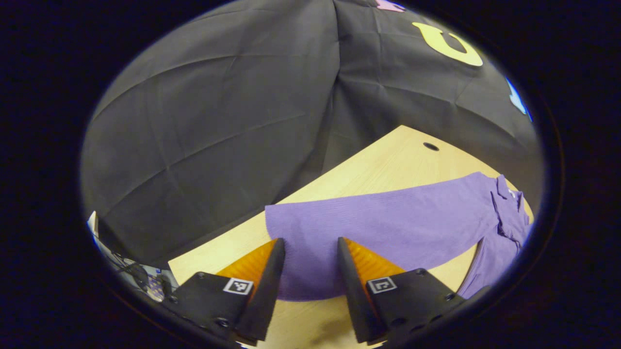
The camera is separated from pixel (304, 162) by 78.7 cm.
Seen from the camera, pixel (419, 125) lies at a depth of 52.0 cm.
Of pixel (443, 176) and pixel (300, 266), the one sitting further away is pixel (443, 176).
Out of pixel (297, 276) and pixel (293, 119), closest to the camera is pixel (297, 276).
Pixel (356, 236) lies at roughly 15.7 cm from the camera.
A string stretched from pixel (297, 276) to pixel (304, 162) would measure 69.5 cm.
